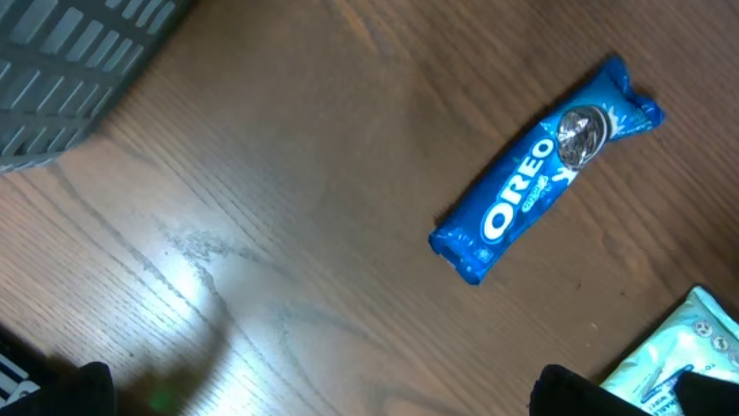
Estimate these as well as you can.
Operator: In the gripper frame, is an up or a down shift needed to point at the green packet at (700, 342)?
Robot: down
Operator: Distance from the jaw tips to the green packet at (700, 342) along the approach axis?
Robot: 226mm
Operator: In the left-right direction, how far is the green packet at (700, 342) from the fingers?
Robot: 329mm right
